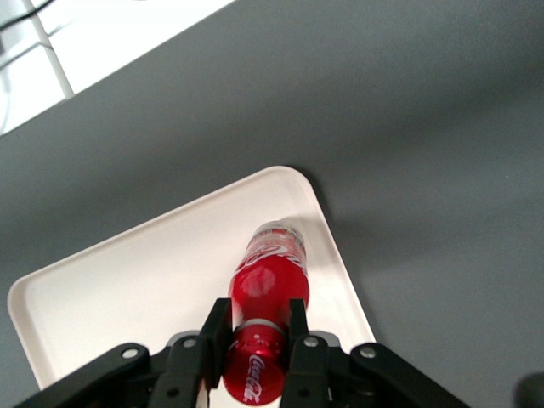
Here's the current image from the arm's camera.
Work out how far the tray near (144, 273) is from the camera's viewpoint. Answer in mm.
347 millimetres.
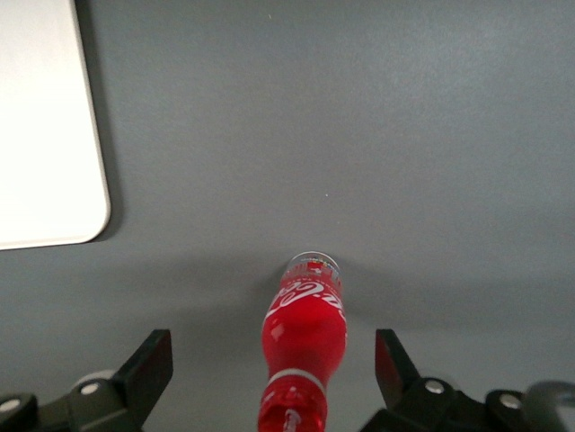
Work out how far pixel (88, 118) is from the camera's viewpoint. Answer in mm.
298 millimetres.
